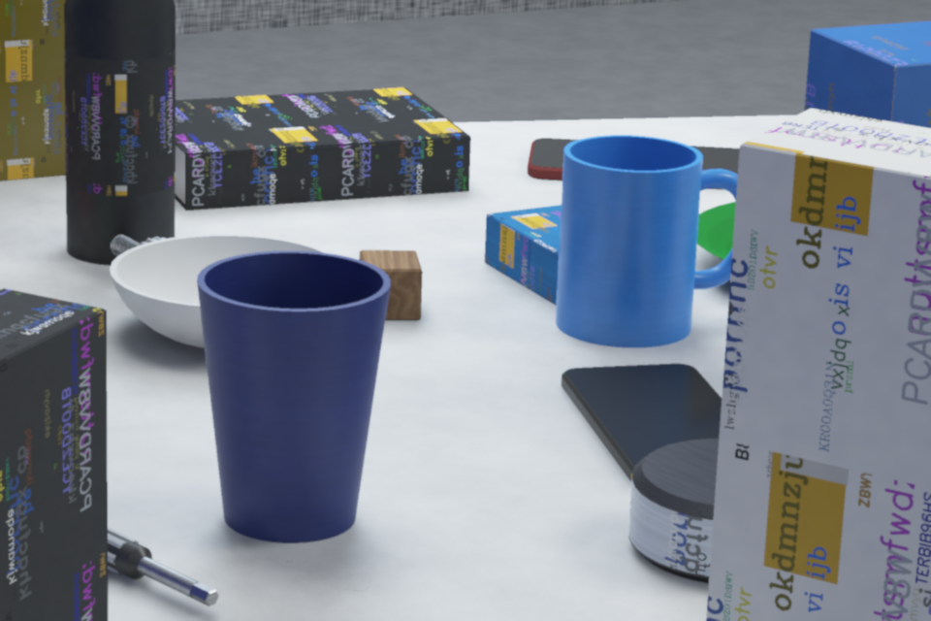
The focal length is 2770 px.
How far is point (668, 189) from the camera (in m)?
1.395
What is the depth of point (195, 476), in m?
1.233
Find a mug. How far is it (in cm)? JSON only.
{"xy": [632, 240], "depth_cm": 139.9}
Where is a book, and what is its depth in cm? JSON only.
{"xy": [315, 148], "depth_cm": 163.3}
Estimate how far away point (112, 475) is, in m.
1.231
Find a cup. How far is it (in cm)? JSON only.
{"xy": [292, 387], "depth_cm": 113.7}
